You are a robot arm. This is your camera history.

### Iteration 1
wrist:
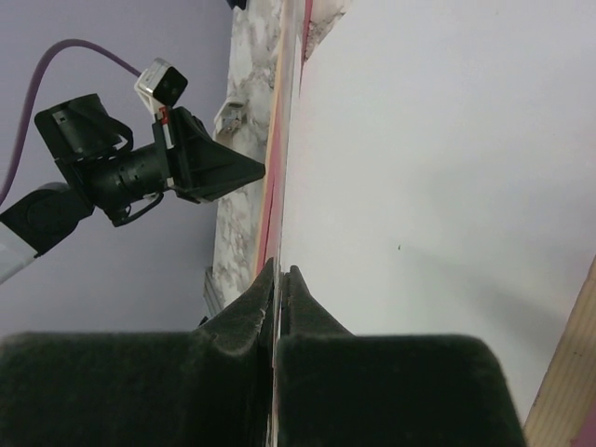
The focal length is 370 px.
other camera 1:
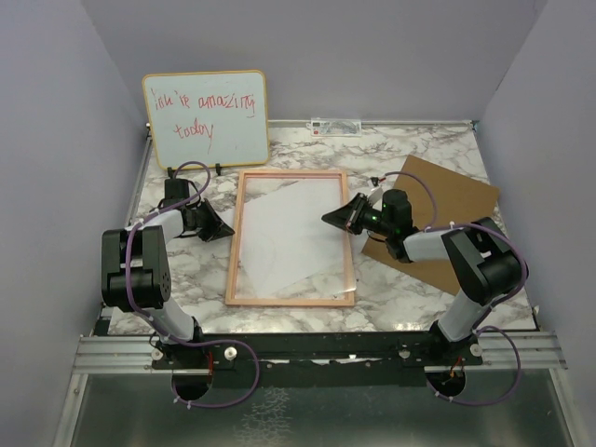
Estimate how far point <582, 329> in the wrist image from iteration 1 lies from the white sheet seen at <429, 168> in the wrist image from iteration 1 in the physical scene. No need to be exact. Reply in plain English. Just about 4 inches.

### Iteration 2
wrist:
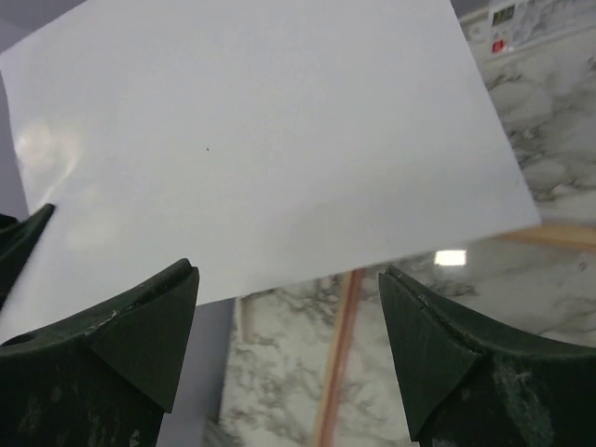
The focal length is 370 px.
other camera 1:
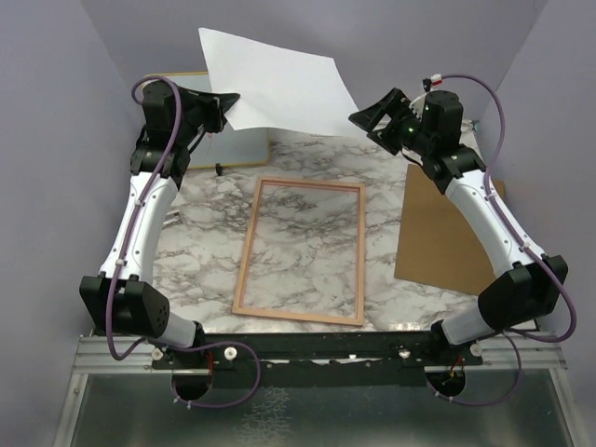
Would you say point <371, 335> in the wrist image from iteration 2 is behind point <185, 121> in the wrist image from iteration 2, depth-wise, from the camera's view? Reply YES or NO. YES
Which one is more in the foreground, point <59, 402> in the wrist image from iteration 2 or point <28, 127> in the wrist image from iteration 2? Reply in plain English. Pretty sure it's point <59, 402> in the wrist image from iteration 2.
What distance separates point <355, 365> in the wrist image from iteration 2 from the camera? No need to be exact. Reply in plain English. Point <355, 365> in the wrist image from iteration 2 sits about 21 inches away.
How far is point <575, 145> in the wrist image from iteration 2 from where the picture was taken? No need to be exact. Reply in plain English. The depth is 14 inches.
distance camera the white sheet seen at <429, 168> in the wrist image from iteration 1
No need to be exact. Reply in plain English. The white sheet seen at <429, 168> in the wrist image from iteration 1 sits about 8 inches away.
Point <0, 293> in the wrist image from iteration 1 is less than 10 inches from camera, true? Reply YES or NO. NO
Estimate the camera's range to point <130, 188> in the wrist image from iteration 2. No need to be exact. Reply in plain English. Around 12 inches.
